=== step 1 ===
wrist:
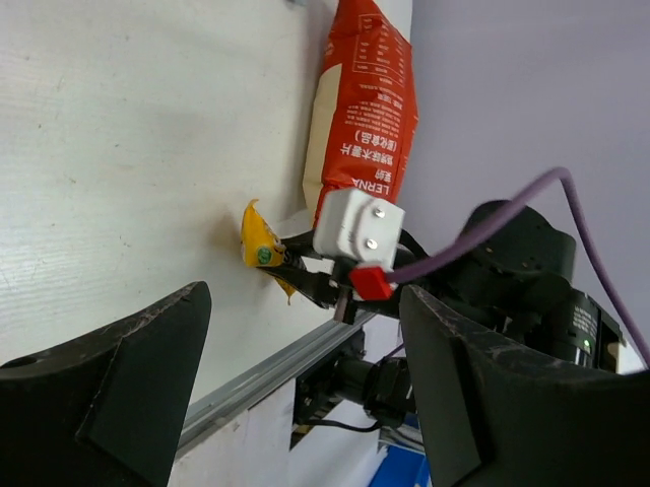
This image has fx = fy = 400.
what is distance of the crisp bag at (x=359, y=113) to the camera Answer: Its depth is about 40.9 centimeters.
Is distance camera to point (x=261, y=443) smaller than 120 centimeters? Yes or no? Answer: yes
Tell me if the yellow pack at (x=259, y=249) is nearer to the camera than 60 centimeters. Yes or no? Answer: yes
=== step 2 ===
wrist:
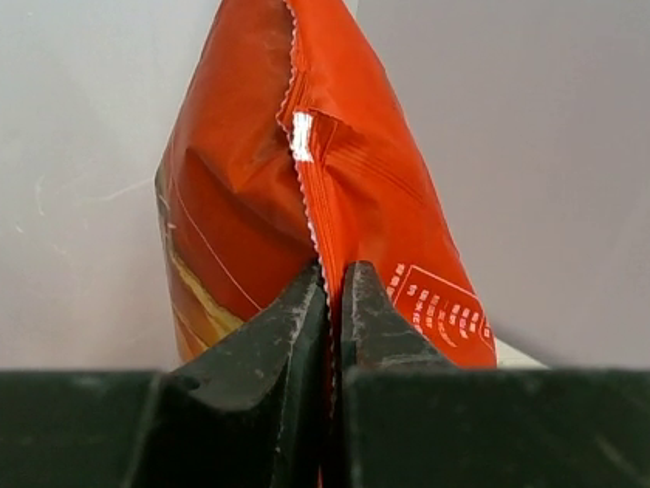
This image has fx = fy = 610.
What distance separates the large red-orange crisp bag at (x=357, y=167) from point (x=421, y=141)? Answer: They're about 64.6 centimeters apart.
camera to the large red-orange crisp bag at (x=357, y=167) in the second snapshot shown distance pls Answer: Roughly 14.1 centimeters.
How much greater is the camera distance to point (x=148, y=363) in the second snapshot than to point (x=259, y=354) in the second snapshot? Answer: Point (x=148, y=363) in the second snapshot sits 61.2 centimeters further back.
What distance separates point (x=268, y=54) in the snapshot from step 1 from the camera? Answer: Roughly 37.6 centimeters from the viewpoint.
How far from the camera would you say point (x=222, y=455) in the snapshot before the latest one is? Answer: 40.1 centimeters or so.
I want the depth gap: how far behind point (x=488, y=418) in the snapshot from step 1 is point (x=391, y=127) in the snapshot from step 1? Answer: Around 35.6 centimeters, I think.
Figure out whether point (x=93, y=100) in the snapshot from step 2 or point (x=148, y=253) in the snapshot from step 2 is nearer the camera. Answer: Looks like point (x=93, y=100) in the snapshot from step 2.
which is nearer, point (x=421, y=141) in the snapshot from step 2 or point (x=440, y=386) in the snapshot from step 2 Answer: That's point (x=440, y=386) in the snapshot from step 2.
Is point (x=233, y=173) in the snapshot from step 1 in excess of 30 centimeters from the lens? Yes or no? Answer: yes
